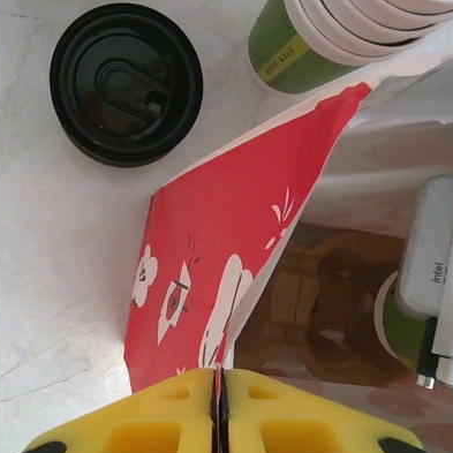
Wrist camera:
**Could you tell me the width of the black lid?**
About 9.0 centimeters.

